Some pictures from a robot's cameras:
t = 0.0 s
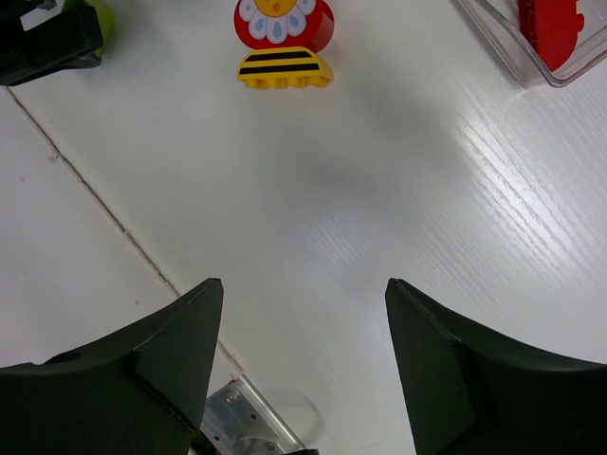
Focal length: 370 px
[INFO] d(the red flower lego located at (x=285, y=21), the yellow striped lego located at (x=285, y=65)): 2.7 centimetres
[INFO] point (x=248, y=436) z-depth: 35.1 centimetres
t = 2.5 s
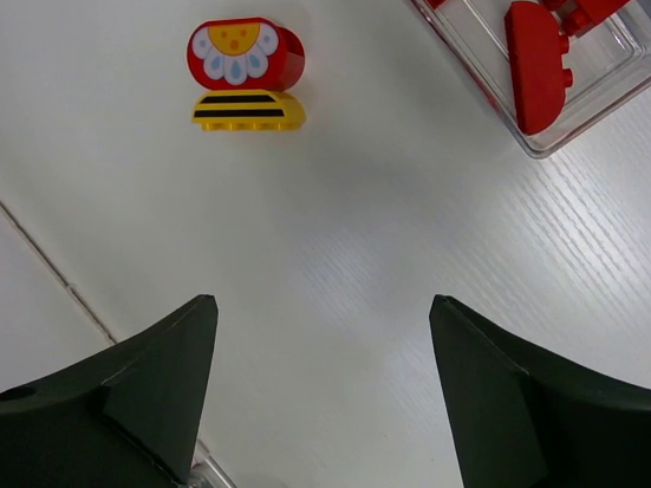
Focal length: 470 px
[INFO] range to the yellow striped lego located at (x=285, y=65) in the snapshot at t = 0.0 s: 25.1 centimetres
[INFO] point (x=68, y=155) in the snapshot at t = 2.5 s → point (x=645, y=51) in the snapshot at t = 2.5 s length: 38.1 centimetres
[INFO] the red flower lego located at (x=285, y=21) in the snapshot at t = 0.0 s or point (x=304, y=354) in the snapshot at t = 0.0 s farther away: point (x=304, y=354) in the snapshot at t = 0.0 s
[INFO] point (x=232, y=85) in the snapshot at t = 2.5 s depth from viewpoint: 26.9 centimetres
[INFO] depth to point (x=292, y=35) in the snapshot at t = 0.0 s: 24.5 centimetres
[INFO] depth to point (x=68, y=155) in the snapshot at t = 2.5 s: 35.4 centimetres
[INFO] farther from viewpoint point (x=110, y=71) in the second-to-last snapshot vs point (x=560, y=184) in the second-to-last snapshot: point (x=110, y=71) in the second-to-last snapshot
